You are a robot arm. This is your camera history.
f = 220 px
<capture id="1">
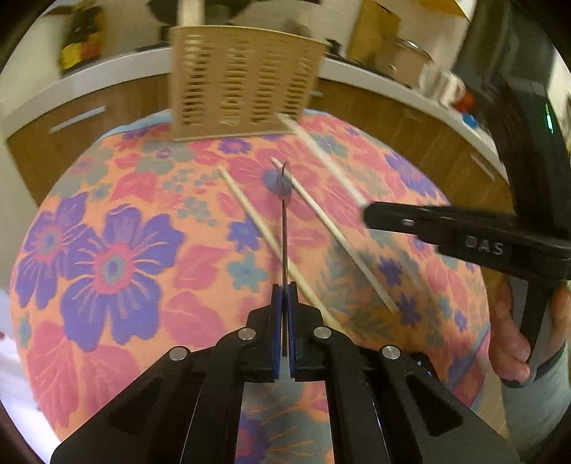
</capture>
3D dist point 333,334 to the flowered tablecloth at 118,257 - 15.7 centimeters
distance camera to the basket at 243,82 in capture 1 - 20.0 centimeters
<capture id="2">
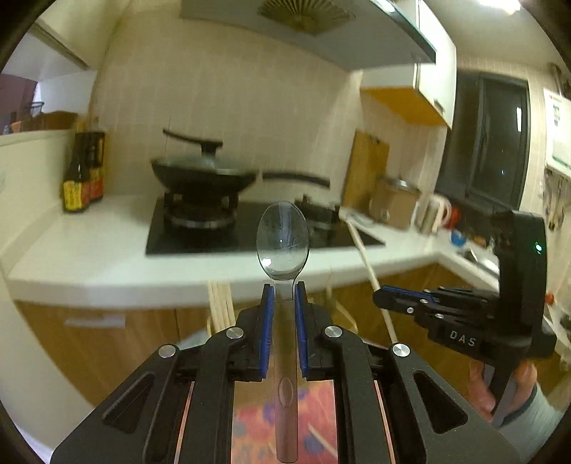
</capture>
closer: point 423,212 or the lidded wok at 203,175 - the lidded wok at 203,175
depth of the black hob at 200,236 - 48.9 centimeters
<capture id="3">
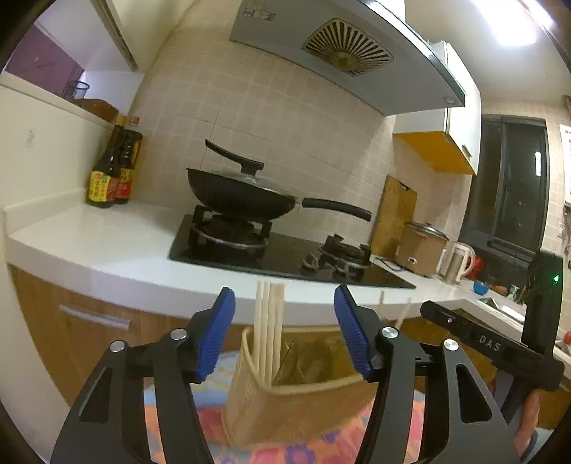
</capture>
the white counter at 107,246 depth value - 28.7 centimeters
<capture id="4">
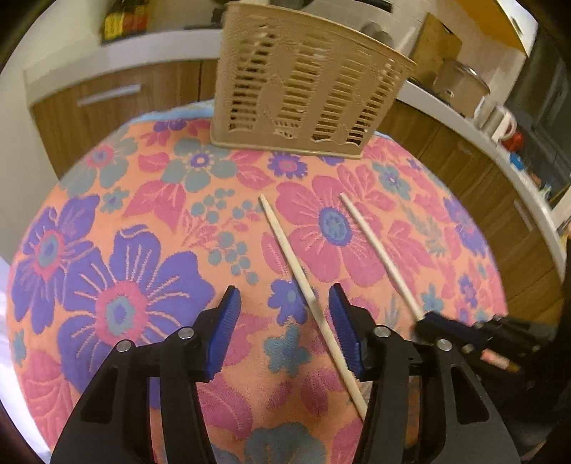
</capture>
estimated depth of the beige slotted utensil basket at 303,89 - 16.3 centimeters
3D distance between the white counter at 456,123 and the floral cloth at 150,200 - 70.1 centimeters
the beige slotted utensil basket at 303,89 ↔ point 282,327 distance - 19.0 centimeters
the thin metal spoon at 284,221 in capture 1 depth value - 17.8 centimeters
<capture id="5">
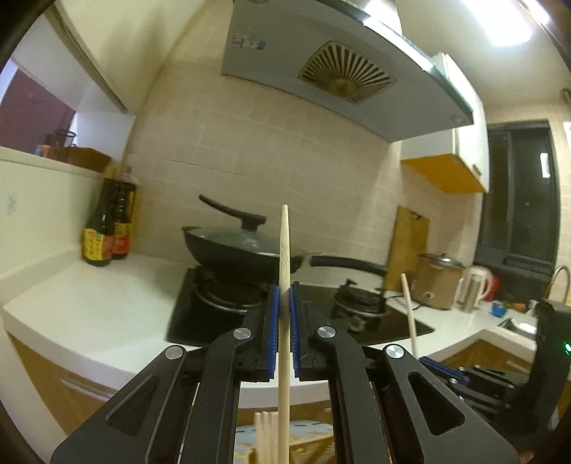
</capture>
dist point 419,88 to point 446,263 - 73.0 centimeters
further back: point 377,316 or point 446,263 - point 446,263
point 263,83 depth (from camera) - 73.4 centimeters
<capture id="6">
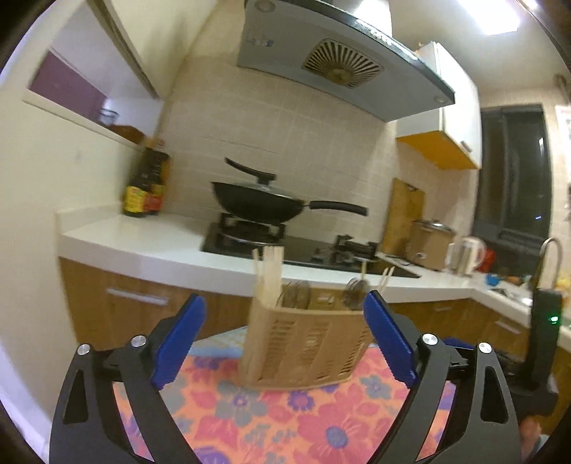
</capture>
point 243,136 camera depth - 89.8 centimeters
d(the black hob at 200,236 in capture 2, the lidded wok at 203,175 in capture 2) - 14.1 centimeters
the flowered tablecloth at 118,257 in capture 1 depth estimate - 13.1 centimeters
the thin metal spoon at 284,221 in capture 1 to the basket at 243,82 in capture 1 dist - 17.0 centimeters
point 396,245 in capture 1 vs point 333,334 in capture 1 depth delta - 13.0 centimeters
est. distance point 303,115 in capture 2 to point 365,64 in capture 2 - 42.6 centimeters
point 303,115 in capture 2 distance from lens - 89.9 centimeters
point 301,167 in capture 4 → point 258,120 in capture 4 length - 6.4 centimeters
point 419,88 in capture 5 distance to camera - 50.5 centimeters
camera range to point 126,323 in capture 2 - 31.1 centimeters
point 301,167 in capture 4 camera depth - 21.2 centimeters
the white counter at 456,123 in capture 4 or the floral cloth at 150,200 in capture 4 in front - the floral cloth
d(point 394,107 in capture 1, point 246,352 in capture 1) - 77.1 centimeters
